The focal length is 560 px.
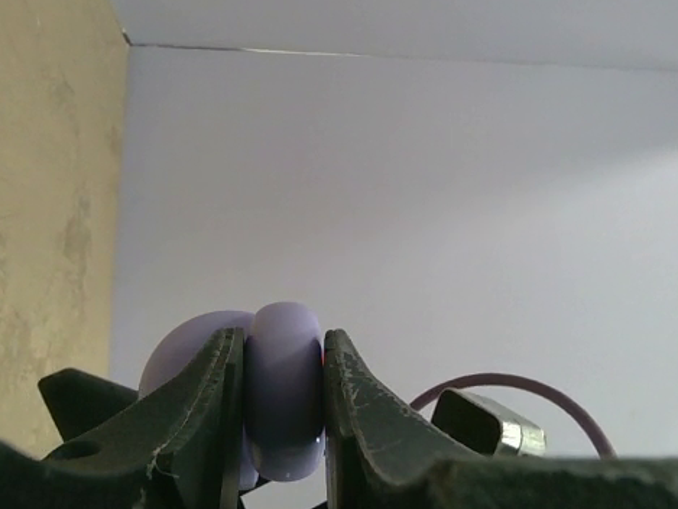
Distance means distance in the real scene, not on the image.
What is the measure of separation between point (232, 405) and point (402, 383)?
67.6 cm

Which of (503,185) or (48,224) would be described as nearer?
(48,224)

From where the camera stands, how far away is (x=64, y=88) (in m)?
0.504

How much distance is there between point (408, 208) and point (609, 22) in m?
0.369

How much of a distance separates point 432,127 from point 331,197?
0.188 m

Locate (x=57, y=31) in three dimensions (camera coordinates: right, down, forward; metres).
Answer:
(-0.252, -0.200, 0.484)

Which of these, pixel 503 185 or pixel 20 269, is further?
pixel 503 185

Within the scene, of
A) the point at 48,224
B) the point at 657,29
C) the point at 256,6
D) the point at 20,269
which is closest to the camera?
the point at 20,269

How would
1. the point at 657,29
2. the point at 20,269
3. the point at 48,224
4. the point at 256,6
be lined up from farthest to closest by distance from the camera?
1. the point at 657,29
2. the point at 256,6
3. the point at 48,224
4. the point at 20,269

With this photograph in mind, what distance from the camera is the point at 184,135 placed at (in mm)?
775

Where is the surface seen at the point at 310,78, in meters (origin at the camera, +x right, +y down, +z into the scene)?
(-0.043, -0.258, 0.822)

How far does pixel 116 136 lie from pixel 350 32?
0.349m

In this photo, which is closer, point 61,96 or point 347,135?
point 61,96

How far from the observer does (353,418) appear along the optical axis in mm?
87

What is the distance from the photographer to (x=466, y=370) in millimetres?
780

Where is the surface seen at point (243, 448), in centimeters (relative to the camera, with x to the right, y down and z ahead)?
(-2.3, 4.7, 13.5)

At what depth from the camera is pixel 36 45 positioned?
441 mm

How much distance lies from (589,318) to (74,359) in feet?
2.235

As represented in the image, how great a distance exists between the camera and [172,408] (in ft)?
0.294

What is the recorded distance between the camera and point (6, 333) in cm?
39.8

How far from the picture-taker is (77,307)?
1.821ft

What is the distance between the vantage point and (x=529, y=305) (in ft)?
2.659

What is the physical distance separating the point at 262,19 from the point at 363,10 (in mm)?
136
